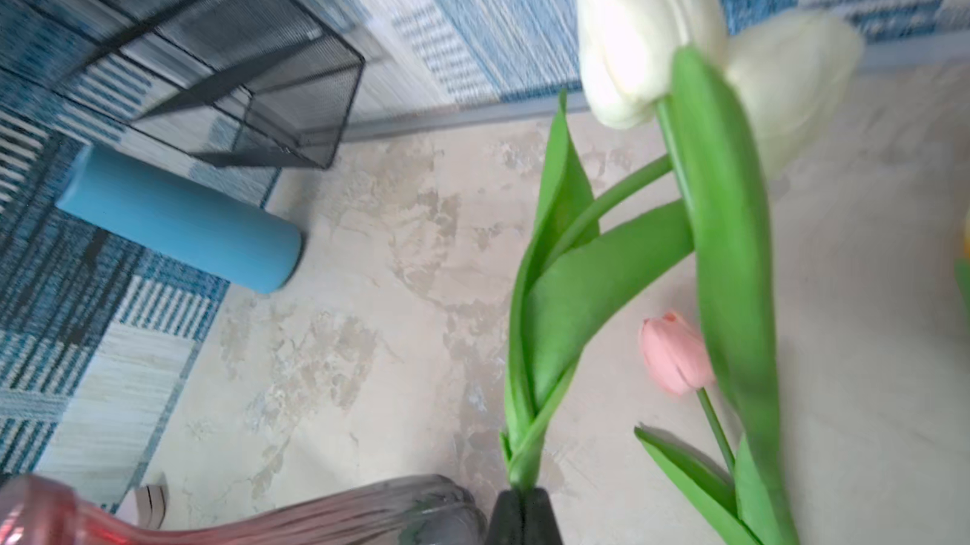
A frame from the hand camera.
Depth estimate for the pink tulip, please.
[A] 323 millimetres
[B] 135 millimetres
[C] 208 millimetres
[C] 208 millimetres
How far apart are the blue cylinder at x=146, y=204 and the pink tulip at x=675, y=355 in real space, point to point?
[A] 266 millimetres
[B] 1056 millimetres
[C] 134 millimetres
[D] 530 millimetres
[D] 530 millimetres
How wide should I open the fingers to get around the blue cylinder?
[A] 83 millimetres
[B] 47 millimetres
[A] 83 millimetres
